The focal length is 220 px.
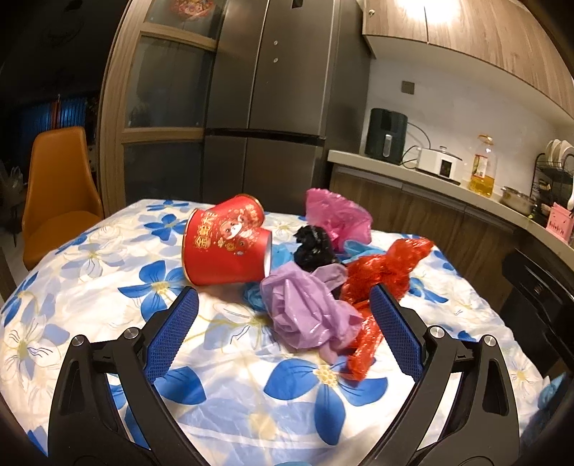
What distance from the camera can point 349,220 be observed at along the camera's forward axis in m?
0.333

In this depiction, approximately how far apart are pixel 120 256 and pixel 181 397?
0.705ft

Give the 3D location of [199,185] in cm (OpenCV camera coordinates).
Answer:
(-54.3, -27.3, 130.3)

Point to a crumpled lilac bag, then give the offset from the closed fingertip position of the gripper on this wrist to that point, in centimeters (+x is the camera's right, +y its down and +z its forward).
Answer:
(309,315), offset (2.0, 3.7, 3.9)

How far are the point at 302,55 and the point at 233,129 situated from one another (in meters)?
0.504

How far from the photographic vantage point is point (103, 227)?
0.968 feet

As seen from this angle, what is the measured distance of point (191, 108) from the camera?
1079 millimetres

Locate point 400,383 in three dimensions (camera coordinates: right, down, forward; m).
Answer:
(0.104, 0.140, 0.139)

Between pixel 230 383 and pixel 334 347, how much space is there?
0.093m

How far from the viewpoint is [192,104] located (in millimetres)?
1076

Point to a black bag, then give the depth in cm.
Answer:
(314, 247), 22.3 cm

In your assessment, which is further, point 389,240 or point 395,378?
point 389,240

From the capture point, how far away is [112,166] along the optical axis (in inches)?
30.12

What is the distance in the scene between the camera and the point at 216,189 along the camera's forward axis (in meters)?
1.169

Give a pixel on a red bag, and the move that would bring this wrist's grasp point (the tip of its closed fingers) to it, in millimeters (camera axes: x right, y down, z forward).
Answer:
(384, 272), offset (95, 8, 59)

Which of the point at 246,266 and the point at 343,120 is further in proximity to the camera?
the point at 343,120

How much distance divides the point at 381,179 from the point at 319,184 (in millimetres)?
267

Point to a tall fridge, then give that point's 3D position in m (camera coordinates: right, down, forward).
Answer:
[273, 108], at (-0.049, -0.520, 0.845)

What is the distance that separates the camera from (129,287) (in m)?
0.191

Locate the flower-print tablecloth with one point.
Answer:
(90, 287)

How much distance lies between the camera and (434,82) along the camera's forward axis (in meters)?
0.916

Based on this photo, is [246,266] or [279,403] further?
[246,266]

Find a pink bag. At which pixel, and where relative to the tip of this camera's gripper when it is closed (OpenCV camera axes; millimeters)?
(337, 215), offset (84, -55, 206)
